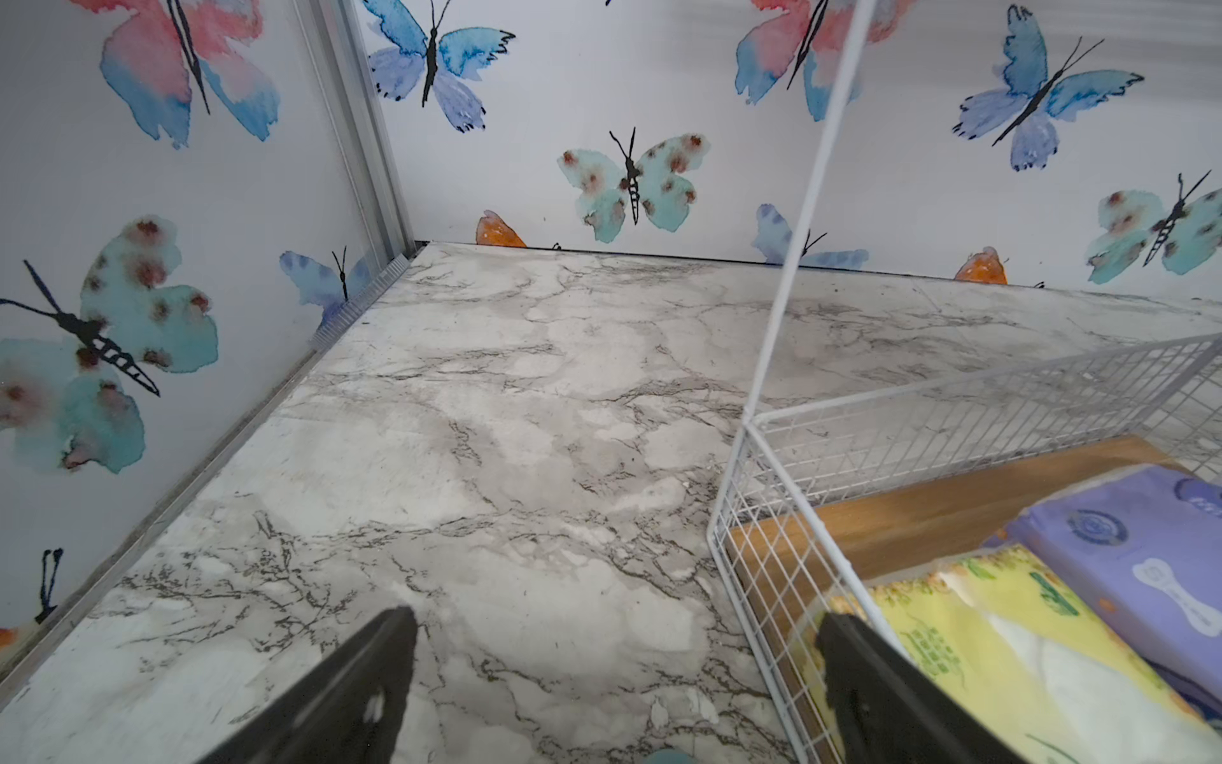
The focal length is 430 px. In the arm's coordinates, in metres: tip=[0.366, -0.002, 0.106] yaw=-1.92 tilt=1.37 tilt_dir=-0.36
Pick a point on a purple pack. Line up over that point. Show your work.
Purple pack: pixel (1114, 555)
Going straight down, the gripper lands at: (607, 760)
Gap right in the picture: about 0.163 m
Gap up in the picture: about 0.035 m
Picture right, in the arm's axes = (cos(yaw), sin(yaw)) = (cos(-1.92), sin(-1.92)) = (-0.342, -0.940)
Picture up, in the arm's axes = (-sin(yaw), cos(yaw)) = (0.940, -0.342)
Move = gap right * picture right + gap up * picture up = 0.163 * (-0.342, -0.940) + 0.035 * (0.940, -0.342) = (-0.023, -0.165) m
Goal = tip + move = (0.366, -0.002) + (-0.023, -0.165) = (0.343, -0.167) m
Length of the move = sqrt((-0.023)^2 + (-0.165)^2) = 0.167 m
Already lined up (within 0.02 m)? 0.167 >= 0.02, so no
